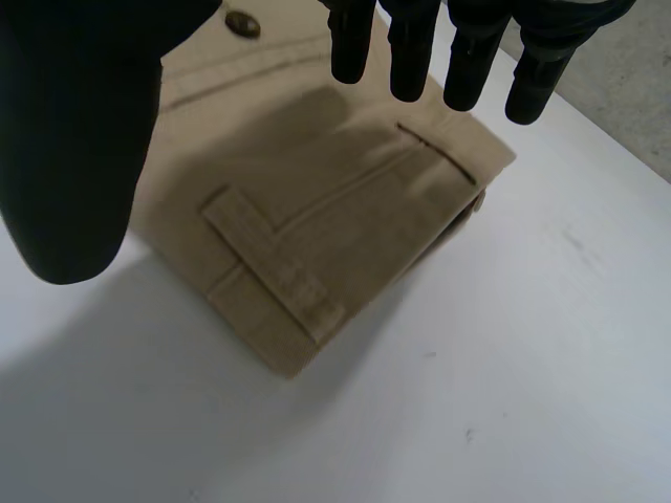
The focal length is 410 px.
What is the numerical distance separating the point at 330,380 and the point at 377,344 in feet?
0.092

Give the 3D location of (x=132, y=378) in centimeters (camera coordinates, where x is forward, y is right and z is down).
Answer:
(12.7, -6.2, 4.1)

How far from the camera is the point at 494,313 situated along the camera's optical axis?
0.215m

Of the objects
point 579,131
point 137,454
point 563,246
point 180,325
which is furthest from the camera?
point 579,131

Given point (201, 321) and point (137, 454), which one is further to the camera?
point (201, 321)

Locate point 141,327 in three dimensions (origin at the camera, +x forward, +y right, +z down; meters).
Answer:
(0.137, -0.064, 0.026)

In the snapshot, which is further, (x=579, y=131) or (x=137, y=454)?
(x=579, y=131)

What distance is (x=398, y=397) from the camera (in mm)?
161

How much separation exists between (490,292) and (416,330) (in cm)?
6.4

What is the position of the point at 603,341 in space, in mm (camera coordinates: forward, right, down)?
(246, 163, 56)

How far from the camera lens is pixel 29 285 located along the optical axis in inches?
5.12

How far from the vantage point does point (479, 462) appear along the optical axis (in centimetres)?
15.9

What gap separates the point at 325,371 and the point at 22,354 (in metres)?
0.095

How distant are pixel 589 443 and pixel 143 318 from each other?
7.99 inches

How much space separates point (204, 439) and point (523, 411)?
5.48 inches

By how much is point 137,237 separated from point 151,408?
0.063 meters

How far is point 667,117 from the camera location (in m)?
0.550

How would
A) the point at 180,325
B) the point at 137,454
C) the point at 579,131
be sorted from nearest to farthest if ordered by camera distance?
the point at 137,454 < the point at 180,325 < the point at 579,131

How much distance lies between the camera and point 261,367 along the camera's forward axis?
0.145 meters

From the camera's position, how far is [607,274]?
30.2 centimetres

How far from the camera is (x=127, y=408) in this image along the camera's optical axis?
12.2 cm

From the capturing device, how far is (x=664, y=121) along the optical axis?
0.553 meters

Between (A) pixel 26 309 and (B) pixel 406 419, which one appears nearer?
(A) pixel 26 309
